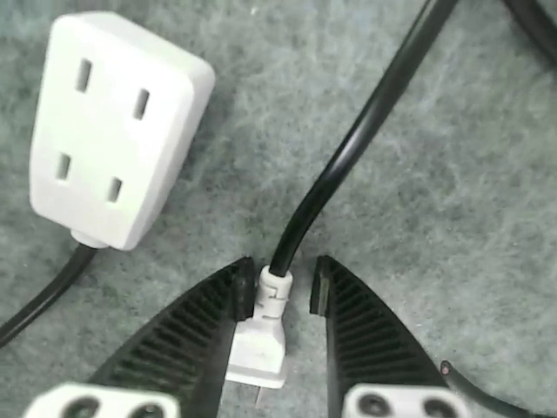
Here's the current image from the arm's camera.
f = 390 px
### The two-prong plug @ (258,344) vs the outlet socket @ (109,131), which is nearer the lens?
The outlet socket

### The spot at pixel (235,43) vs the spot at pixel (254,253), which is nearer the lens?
The spot at pixel (235,43)

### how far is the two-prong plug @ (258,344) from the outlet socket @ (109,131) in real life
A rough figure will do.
~74 mm

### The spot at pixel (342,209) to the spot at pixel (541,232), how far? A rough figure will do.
~59 mm

